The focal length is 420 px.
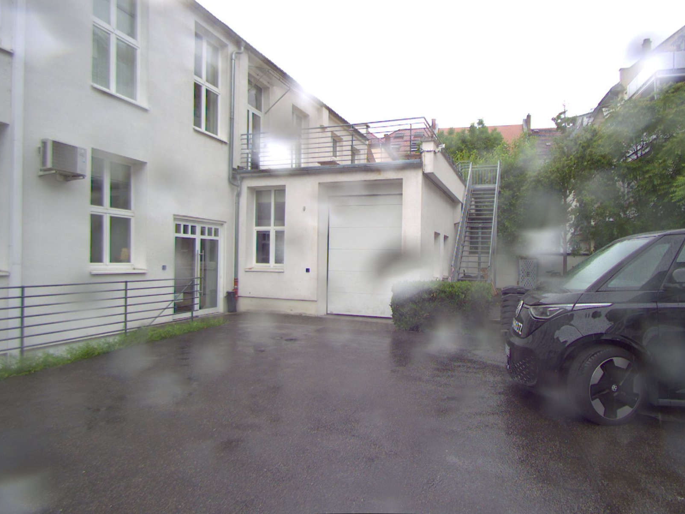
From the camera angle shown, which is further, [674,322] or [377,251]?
[377,251]

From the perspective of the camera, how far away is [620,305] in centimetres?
388

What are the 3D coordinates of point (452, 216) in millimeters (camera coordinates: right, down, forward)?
(4267, -1515, 16027)

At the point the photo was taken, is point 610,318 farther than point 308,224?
No

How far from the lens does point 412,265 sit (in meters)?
10.8

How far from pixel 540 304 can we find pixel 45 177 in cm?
855

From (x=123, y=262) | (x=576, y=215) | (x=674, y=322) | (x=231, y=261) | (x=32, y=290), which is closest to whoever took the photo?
(x=674, y=322)

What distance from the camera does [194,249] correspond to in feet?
38.3

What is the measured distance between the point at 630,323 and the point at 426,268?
808 cm

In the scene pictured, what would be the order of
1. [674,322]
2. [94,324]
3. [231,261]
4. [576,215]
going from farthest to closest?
[576,215] → [231,261] → [94,324] → [674,322]

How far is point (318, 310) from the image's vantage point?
12.2m

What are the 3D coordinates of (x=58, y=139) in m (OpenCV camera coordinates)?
(-5.08, -2.02, 7.91)

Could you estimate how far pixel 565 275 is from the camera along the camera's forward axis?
13.1 ft

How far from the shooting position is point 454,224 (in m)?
16.8

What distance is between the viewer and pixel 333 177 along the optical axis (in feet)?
38.3

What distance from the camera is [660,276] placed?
12.7ft

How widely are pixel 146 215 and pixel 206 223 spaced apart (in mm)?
2207

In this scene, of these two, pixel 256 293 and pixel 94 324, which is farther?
pixel 256 293

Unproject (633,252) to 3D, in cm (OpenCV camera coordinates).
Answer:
(283, -5, 393)

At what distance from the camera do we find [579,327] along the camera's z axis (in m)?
3.89

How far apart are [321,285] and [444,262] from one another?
506 centimetres

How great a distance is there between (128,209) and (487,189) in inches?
530

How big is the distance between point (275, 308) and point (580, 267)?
9590 mm
